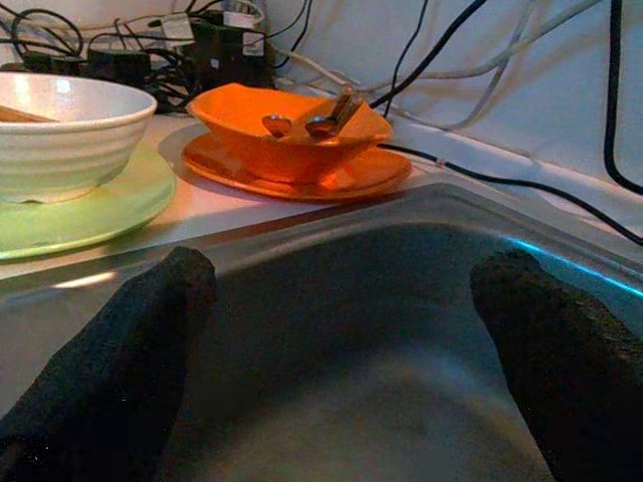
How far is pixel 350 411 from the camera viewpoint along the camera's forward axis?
35.9cm

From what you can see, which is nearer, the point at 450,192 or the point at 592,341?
the point at 592,341

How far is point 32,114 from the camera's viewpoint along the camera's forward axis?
0.299 m

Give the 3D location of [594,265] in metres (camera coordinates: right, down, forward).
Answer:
(0.215, 0.023, 0.312)

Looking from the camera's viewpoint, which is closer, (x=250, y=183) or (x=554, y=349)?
(x=554, y=349)

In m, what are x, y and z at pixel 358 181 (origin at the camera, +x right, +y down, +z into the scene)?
(0.035, -0.050, 0.368)

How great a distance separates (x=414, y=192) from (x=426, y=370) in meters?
0.172

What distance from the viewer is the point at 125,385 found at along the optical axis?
6.1 centimetres

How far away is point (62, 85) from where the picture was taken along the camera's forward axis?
1.074 feet

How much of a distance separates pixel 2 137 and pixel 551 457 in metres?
0.270

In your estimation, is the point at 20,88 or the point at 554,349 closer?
the point at 554,349

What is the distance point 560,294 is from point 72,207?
284mm

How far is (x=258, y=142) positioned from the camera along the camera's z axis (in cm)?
30.7

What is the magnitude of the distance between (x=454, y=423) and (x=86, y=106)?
41.5 cm

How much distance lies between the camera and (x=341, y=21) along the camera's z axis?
55.9 cm

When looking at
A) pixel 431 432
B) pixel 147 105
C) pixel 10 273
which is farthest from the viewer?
pixel 431 432

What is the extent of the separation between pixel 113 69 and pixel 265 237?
381mm

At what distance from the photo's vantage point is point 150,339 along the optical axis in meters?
0.068

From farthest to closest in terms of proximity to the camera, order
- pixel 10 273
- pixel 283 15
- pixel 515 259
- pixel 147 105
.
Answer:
pixel 283 15
pixel 147 105
pixel 10 273
pixel 515 259

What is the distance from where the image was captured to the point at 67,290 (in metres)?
0.205

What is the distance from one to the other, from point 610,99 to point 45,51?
30.81 inches

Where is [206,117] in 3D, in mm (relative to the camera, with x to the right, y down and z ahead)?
(-88, -92, 314)

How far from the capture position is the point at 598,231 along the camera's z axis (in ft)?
1.178
